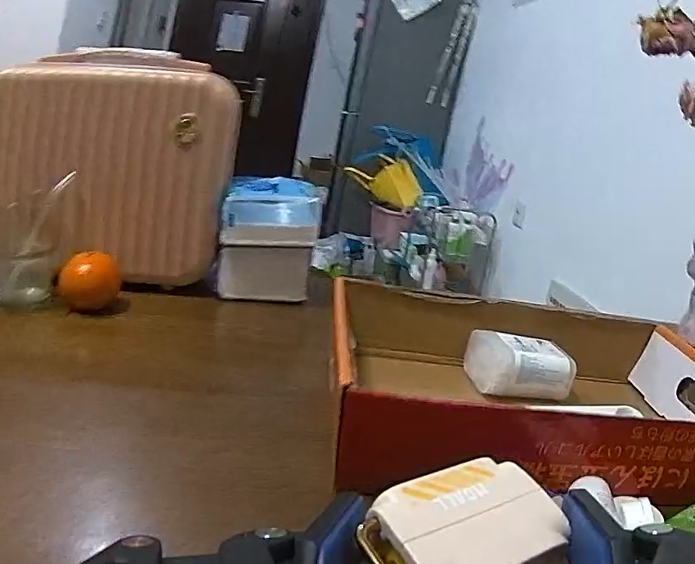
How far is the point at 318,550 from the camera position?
105 millimetres

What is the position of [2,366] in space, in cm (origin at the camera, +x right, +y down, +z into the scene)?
(-28.5, 5.8, 43.8)

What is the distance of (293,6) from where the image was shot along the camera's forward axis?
14.861ft

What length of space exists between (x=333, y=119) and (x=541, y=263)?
328.2cm

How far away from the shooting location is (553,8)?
200.5 cm

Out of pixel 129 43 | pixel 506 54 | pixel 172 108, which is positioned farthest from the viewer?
pixel 129 43

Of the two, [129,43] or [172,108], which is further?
[129,43]

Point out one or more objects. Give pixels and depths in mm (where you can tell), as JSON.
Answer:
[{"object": "pink case", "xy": [104, 177], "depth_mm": 601}, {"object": "white jar", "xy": [519, 364], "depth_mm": 489}, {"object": "glass", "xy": [21, 259]}, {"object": "open red cardboard box", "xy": [550, 445], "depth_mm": 341}]

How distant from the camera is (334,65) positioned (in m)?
4.695

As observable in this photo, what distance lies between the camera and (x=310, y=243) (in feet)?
2.119

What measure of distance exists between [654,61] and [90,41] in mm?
2722

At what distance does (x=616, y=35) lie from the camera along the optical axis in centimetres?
154.1

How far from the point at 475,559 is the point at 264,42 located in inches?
194.67

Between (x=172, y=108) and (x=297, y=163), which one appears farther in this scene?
(x=297, y=163)

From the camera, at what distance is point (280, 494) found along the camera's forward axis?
1.116 feet

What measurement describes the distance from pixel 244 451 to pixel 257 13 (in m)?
4.755

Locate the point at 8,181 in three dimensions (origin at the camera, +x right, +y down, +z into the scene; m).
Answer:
(-0.369, -0.116, 0.581)

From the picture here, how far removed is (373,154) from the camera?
303.9cm
